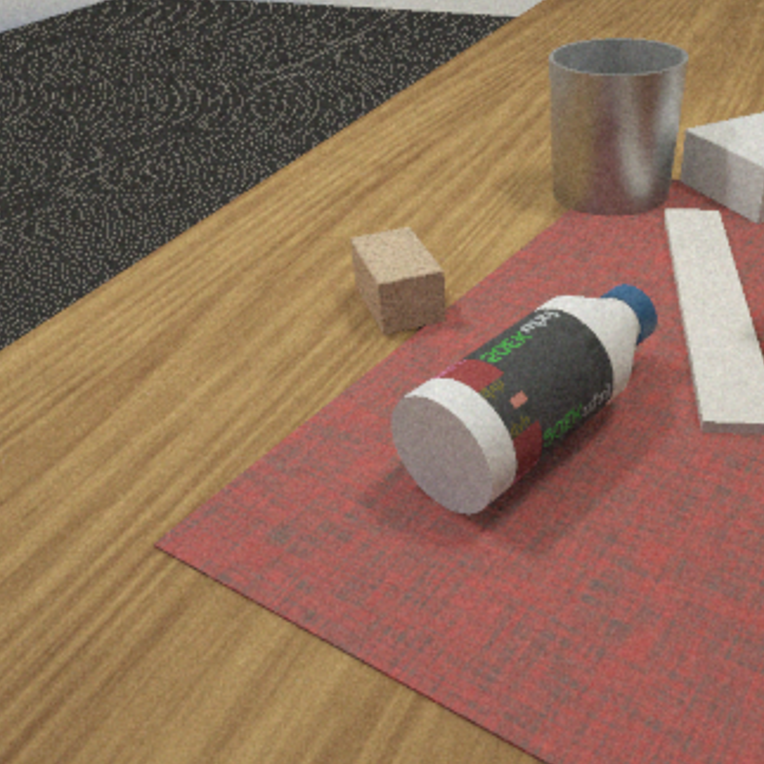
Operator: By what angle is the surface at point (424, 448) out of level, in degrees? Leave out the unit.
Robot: 90
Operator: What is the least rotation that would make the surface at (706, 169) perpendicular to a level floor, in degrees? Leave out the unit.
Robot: 0
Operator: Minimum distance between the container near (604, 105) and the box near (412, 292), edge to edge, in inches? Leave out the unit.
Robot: 5.3
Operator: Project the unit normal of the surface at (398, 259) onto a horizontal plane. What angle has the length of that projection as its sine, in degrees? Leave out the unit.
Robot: 0
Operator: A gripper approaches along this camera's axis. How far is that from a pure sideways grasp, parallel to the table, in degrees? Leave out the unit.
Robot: 35
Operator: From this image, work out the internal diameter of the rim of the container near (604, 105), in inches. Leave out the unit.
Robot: 3.3
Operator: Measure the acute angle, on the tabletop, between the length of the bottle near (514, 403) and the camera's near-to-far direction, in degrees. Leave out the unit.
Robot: 49
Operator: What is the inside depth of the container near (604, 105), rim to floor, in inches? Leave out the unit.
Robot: 3.6
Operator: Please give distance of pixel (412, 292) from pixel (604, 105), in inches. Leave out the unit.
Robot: 7.4
